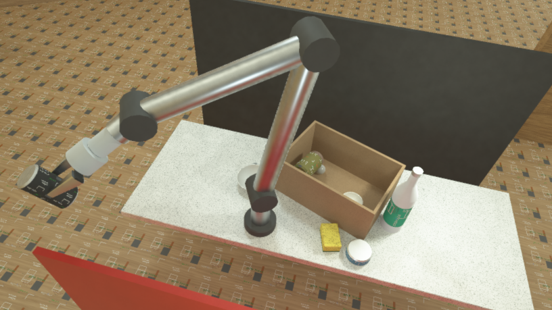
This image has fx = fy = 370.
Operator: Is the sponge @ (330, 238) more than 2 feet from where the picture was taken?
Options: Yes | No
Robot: Yes
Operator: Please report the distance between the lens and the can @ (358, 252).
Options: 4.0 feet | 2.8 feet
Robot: 4.0 feet
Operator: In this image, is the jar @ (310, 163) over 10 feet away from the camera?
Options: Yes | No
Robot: No
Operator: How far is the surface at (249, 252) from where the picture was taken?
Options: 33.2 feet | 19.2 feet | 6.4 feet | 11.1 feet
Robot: 6.4 feet
